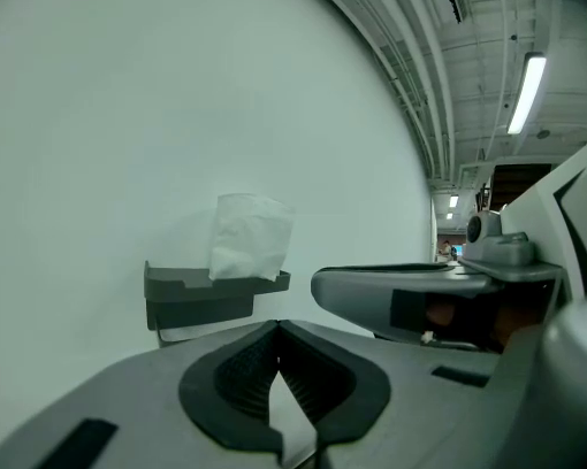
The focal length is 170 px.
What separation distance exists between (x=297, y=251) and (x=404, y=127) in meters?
1.85

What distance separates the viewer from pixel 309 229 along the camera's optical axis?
39.3cm

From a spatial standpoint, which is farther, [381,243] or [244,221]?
[381,243]

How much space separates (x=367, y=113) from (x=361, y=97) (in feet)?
0.27

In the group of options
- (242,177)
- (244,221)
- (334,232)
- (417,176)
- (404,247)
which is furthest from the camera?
(417,176)

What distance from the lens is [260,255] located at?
18.1 cm

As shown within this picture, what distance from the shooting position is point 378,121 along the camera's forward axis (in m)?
0.80

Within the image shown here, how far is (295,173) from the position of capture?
35.6 cm

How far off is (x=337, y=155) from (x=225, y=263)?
450 mm

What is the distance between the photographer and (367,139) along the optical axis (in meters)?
0.66

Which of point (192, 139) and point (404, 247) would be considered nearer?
point (192, 139)

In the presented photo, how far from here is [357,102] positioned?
0.62 meters

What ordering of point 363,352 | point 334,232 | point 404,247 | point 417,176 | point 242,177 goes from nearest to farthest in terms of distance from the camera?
point 363,352
point 242,177
point 334,232
point 404,247
point 417,176

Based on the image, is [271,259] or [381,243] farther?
[381,243]

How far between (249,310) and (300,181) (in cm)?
28.2

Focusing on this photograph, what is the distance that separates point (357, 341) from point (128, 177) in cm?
27.2

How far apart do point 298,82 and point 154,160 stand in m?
0.40

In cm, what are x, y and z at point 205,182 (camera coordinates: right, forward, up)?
(-12.6, 22.7, 7.7)

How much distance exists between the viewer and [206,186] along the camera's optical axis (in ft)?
0.75

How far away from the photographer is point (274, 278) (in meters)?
0.19

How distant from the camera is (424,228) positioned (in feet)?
7.24

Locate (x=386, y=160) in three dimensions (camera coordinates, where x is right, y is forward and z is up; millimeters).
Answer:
(492, 833, 388)

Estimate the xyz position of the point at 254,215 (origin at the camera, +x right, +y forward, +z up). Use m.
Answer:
(-0.041, 0.183, 0.021)
